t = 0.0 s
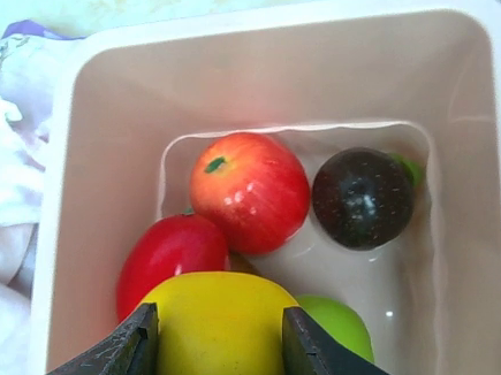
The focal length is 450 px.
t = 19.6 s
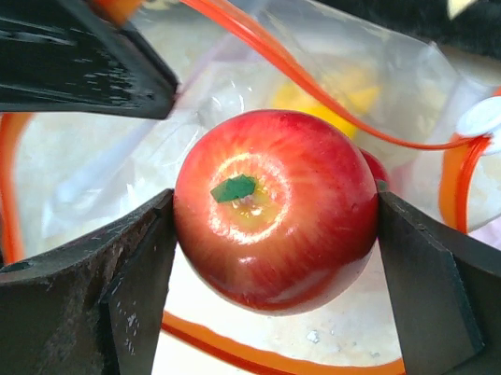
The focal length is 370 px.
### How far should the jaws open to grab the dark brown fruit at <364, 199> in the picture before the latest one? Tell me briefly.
Something like 0.061 metres.

